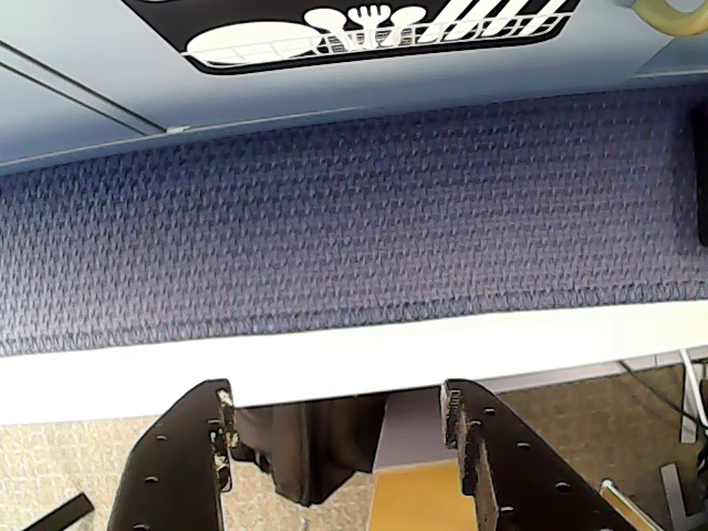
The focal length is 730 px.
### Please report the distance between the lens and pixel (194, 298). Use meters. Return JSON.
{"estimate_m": 0.249}

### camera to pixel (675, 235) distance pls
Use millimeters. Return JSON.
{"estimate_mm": 244}

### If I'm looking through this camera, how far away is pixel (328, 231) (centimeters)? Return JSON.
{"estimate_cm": 24.5}

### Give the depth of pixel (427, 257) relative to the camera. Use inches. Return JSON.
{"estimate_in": 9.6}

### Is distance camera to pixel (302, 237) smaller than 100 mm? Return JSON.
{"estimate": false}

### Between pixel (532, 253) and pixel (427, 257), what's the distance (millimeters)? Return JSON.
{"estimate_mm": 36}

